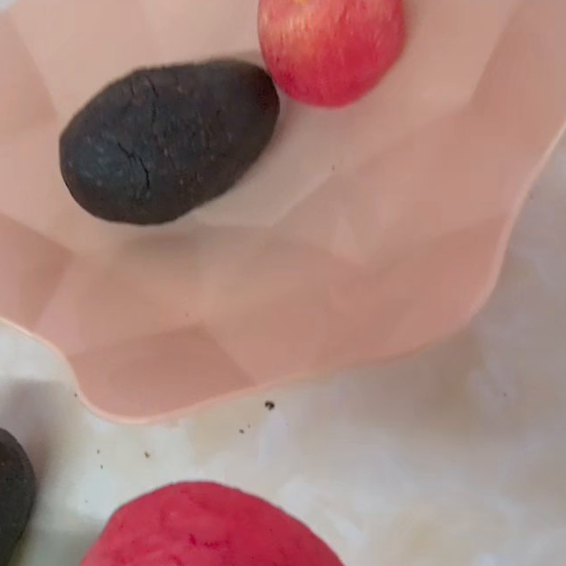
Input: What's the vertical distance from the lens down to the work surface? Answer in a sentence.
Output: The camera is at 9.0 inches.
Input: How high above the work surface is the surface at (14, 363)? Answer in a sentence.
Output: Its height is 0.0 inches.
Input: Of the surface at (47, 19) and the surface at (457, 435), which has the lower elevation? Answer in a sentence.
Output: It's the surface at (457, 435).
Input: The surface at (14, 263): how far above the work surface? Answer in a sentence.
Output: Its height is 1.8 inches.
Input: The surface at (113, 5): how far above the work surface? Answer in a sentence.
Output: Its height is 1.1 inches.
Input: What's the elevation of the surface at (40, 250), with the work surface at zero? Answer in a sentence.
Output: Its height is 1.4 inches.
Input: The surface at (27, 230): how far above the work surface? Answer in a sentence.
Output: It's 1.5 inches up.
